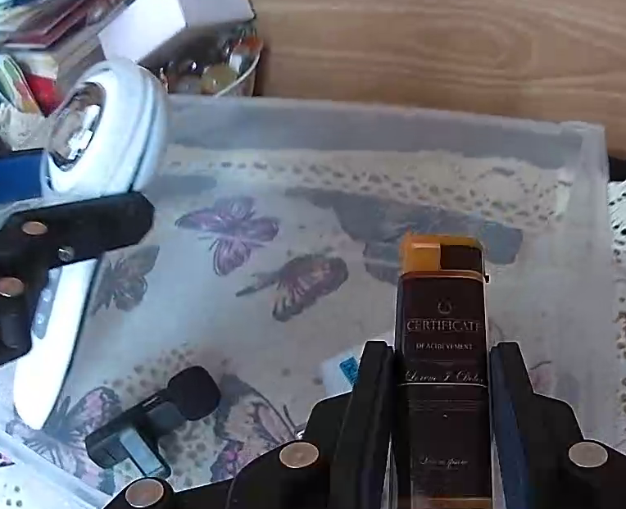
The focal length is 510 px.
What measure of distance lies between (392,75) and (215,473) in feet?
0.809

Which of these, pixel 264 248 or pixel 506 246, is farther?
pixel 264 248

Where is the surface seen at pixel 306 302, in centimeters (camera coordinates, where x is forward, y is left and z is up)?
(22.2, 0.3, -2.1)

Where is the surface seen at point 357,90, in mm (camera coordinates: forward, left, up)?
(320, -27, 107)

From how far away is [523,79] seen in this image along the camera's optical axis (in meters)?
0.263

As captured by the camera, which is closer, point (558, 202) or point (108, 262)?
point (558, 202)

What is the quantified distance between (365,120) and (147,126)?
0.284ft

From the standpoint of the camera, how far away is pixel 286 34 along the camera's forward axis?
0.314 metres

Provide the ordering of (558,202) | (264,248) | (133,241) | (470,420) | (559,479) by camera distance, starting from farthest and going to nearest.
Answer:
(264,248) → (558,202) → (133,241) → (470,420) → (559,479)

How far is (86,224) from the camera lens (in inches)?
5.65

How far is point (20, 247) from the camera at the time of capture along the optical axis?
0.393 ft

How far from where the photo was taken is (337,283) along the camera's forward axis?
0.738 feet

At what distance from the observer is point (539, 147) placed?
0.554ft

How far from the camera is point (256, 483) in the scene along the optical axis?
0.075 meters

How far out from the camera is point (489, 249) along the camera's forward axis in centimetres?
22.1

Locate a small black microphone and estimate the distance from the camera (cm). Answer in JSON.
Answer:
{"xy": [156, 420], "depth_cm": 18.2}

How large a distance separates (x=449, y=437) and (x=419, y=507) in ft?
0.058
